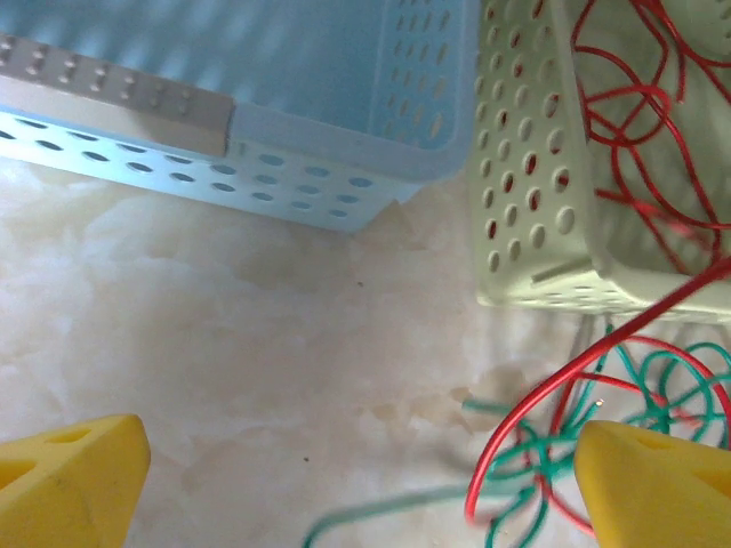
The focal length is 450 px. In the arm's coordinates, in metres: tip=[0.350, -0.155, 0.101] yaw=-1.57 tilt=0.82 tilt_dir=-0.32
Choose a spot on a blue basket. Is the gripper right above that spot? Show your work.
Blue basket: at (267, 73)
Going straight down, the gripper lands at: (288, 432)
Error right in the picture ≈ -0.019 m
Error up in the picture ≈ 0.157 m
Picture right, in the arm's axes = (cos(yaw), sin(yaw)) = (cos(-1.57), sin(-1.57)) = (0.001, -1.000)
Picture up, in the arm's axes = (-sin(yaw), cos(yaw)) = (1.000, 0.001)
Move = error right * picture right + error up * picture up = -0.019 * (0.001, -1.000) + 0.157 * (1.000, 0.001) = (0.157, 0.019) m
Goal = tip + move = (0.350, -0.155) + (0.157, 0.019) = (0.507, -0.136) m
Distance to move = sqrt(0.157^2 + 0.019^2) = 0.158 m
Lined up (within 0.02 m)? 0.158 >= 0.02, so no
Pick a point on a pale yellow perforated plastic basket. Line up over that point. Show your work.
Pale yellow perforated plastic basket: at (554, 246)
Going straight down, the gripper lands at: (288, 432)
Error right in the picture ≈ 0.080 m
Error up in the picture ≈ 0.063 m
Picture right, in the arm's axes = (cos(yaw), sin(yaw)) = (cos(-1.57), sin(-1.57)) = (0.001, -1.000)
Picture up, in the arm's axes = (-sin(yaw), cos(yaw)) = (1.000, 0.001)
Move = error right * picture right + error up * picture up = 0.080 * (0.001, -1.000) + 0.063 * (1.000, 0.001) = (0.063, -0.080) m
Goal = tip + move = (0.350, -0.155) + (0.063, -0.080) = (0.413, -0.235) m
Distance to move = sqrt(0.063^2 + (-0.080)^2) = 0.102 m
Lined up before moving (within 0.02 m)? 0.102 >= 0.02, so no
